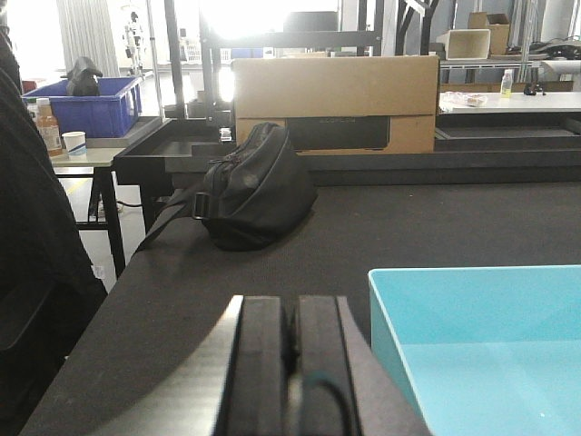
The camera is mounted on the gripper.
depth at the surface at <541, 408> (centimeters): 44.5
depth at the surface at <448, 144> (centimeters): 108.9
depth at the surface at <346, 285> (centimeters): 65.9
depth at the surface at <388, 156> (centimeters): 101.8
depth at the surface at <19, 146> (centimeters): 92.5
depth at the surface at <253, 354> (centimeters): 8.8
